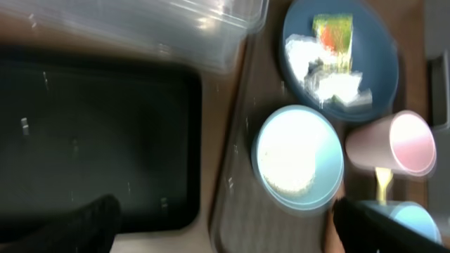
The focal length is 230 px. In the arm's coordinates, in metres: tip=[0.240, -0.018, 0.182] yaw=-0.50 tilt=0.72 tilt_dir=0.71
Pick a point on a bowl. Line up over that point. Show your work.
Bowl: at (299, 159)
Going straight down, the gripper lands at: (178, 186)
Offset right in the picture ≈ 0.160 m
Offset up in the picture ≈ 0.036 m
Picture right, in the arm's axes = (cos(yaw), sin(yaw)) = (cos(-0.50), sin(-0.50)) = (0.878, -0.479)
Picture up, in the arm's axes = (-sin(yaw), cos(yaw)) = (0.479, 0.878)
Move = offset right * picture right + offset up * picture up = 0.160 * (0.878, -0.479) + 0.036 * (0.479, 0.878) = (0.158, -0.045) m
Target = tip + move = (0.240, -0.018) + (0.158, -0.045) = (0.398, -0.063) m
Distance to move = sqrt(0.158^2 + (-0.045)^2) = 0.164 m
Lined up before moving (within 0.02 m)? 0.164 >= 0.02, so no
